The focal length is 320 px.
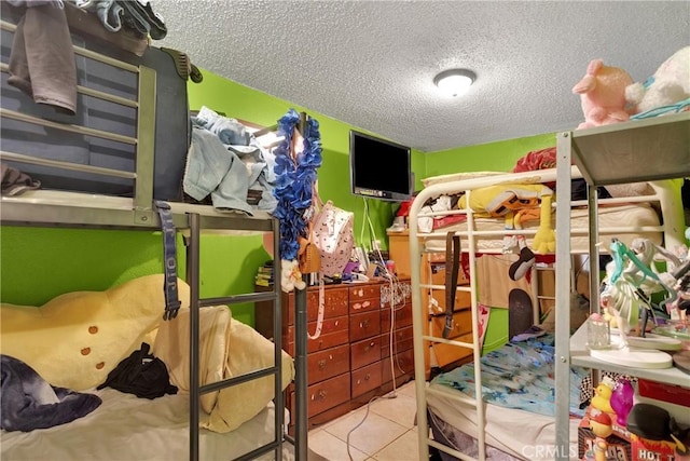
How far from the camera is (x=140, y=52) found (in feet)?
3.59

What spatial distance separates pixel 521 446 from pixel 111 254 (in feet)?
7.95

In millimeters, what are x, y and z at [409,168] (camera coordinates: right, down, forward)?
(700, -671, 3506)

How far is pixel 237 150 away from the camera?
1384 millimetres

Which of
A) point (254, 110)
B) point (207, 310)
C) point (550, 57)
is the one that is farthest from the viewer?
point (254, 110)

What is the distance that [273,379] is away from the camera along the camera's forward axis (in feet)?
4.67

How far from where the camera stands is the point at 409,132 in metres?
3.64

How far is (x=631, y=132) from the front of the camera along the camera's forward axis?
0.83 m

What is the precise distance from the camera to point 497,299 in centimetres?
377

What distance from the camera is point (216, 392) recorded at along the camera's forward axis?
1.33m

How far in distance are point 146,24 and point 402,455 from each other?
266 centimetres

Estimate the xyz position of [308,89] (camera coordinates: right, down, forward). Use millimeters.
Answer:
(-296, -1159, 2637)

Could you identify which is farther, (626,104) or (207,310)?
(207,310)

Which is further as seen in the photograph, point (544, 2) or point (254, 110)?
point (254, 110)

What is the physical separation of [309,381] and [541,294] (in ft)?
8.50

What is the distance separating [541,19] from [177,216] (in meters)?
2.18

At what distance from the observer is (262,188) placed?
145cm

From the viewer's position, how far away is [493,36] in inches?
77.4

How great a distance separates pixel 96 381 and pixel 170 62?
1.40 meters

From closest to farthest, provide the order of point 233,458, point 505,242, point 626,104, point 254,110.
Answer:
point 626,104
point 233,458
point 505,242
point 254,110

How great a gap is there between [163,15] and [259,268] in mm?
1773

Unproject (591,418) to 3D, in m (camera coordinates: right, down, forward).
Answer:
(0.72, 0.55, 0.94)

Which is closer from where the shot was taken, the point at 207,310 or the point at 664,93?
the point at 664,93
